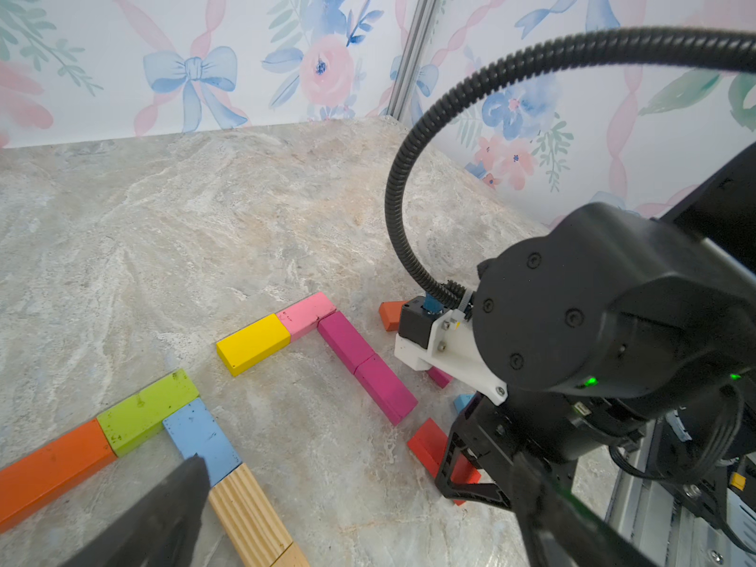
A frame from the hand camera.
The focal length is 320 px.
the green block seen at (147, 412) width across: 30 millimeters.
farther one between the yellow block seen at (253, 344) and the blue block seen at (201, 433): The yellow block.
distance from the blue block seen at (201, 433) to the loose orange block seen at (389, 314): 202 millimeters.
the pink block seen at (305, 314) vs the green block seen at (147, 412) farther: The pink block.
